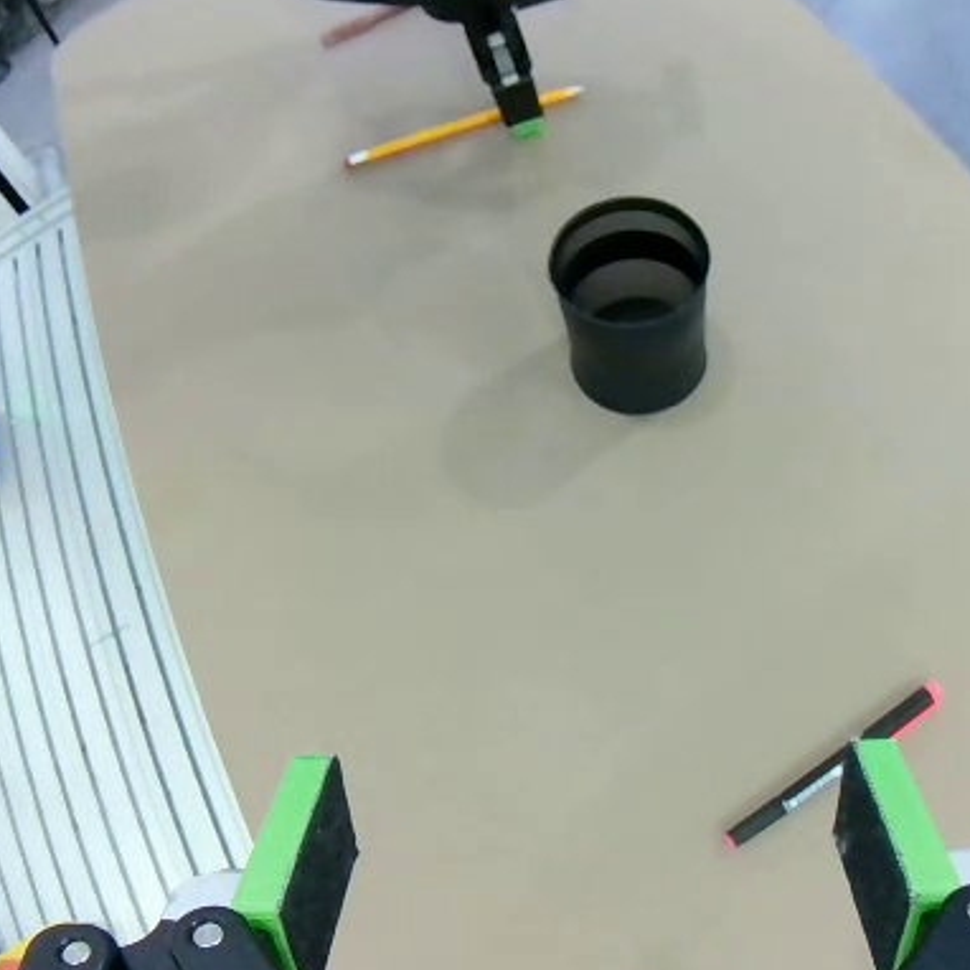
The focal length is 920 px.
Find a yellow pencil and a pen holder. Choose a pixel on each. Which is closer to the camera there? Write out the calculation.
Yellow pencil: at (473, 125), depth ≈ 63.0 cm
Pen holder: at (633, 257), depth ≈ 51.2 cm
Depths: 51.2 < 63.0
Answer: pen holder
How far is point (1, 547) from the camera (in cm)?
70.8
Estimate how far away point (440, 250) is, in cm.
59.5
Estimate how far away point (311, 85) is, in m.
0.674
